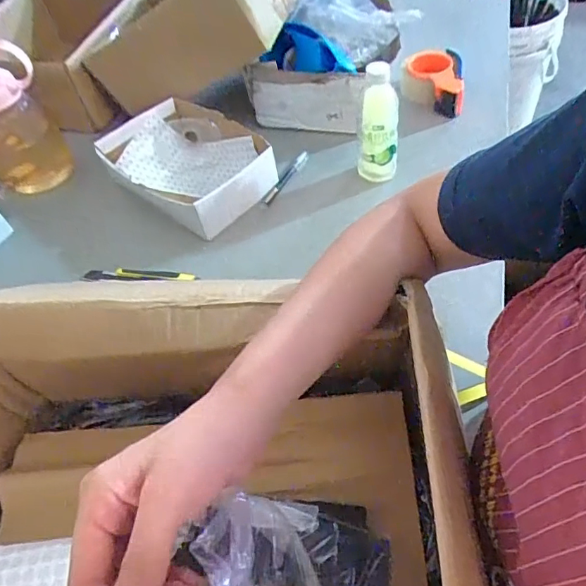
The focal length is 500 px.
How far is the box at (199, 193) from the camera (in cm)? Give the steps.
Endpoints: (132, 117), (258, 203)
True span ~ 23.8 cm
Span in the image = sqrt((258 - 132)**2 + (203 - 117)**2) = 153 px
Distance = focal length * true span / span in the image = 500 * 23.8 / 153 = 77.8 cm
